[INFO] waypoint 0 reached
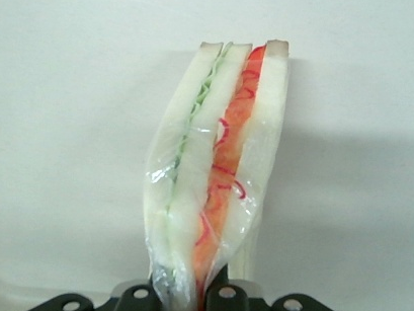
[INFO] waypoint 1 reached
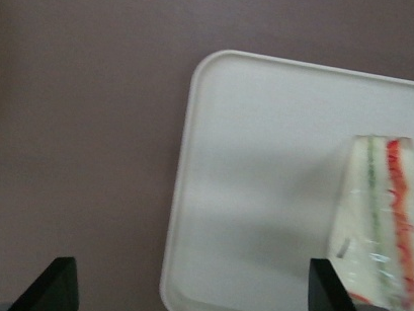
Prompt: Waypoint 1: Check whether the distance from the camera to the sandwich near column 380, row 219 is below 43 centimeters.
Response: Yep.

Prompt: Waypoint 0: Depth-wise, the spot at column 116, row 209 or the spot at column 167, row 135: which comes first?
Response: spot at column 167, row 135

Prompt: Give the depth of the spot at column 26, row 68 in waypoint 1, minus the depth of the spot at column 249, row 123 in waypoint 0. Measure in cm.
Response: 23.7

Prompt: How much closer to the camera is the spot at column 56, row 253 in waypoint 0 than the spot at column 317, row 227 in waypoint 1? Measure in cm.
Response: 9.5

